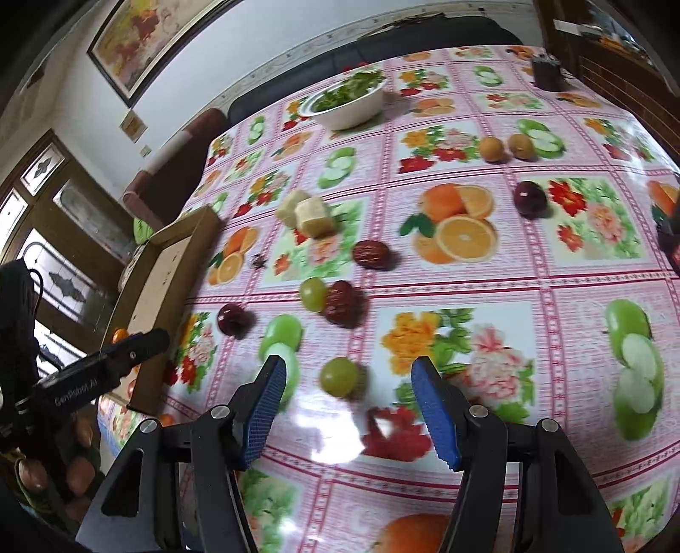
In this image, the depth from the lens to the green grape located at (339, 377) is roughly 6in.
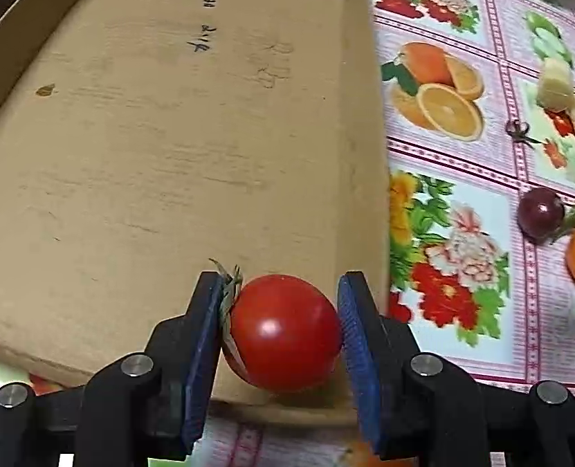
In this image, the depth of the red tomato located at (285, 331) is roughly 4in.
